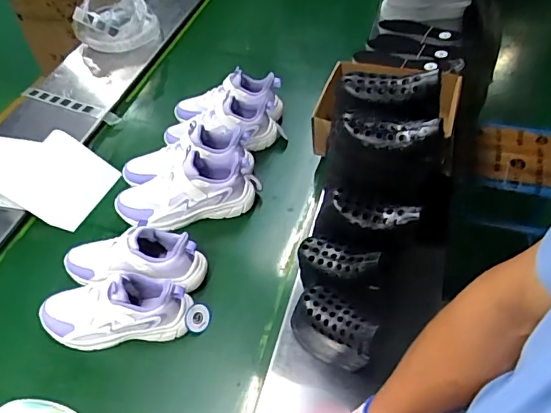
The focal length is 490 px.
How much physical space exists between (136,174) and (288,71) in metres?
0.547

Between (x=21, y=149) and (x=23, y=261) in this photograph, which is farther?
(x=21, y=149)

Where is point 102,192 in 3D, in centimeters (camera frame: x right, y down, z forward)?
(-40.0, -3.2, 111.2)

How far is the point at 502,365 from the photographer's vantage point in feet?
1.452

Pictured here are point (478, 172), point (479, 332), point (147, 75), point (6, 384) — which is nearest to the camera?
point (479, 332)

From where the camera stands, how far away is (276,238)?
1.050 meters

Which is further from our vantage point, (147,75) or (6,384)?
(147,75)

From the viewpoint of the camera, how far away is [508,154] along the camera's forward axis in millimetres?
1201

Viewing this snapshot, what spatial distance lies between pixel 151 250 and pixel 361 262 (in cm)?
38.3

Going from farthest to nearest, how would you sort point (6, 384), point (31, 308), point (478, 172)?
point (478, 172) > point (31, 308) > point (6, 384)

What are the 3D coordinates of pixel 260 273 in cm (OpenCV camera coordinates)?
(-3.2, 14.6, 106.2)

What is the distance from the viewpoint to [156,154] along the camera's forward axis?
1.012 metres

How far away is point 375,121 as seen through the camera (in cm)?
69.5

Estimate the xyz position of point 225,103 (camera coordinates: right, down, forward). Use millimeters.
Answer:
(-107, -219, 1038)

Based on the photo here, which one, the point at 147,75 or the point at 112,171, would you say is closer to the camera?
the point at 112,171

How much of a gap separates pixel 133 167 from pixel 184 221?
0.170 m

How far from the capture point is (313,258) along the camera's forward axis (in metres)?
0.686

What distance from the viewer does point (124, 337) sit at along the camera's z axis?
0.776 meters

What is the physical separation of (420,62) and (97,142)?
0.750 metres

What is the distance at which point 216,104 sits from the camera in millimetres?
1088

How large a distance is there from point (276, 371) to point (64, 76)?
104.9 cm

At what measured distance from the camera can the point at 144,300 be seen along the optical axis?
81.8 cm

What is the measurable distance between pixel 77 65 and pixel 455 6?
1.044 metres
